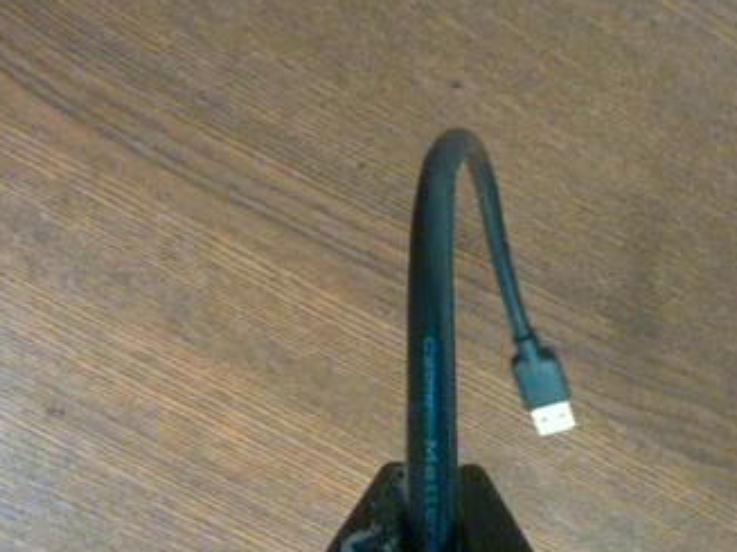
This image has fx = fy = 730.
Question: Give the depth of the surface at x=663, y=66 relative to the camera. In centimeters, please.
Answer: approx. 30.3 centimeters

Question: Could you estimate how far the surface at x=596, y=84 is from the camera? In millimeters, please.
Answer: approx. 301 millimeters

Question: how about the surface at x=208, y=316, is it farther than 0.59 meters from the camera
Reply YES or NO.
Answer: NO

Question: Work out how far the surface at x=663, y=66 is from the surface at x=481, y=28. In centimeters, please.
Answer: approx. 8.2 centimeters

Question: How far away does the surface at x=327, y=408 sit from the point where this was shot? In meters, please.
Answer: approx. 0.285 meters

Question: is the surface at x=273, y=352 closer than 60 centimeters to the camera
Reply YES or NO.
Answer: YES

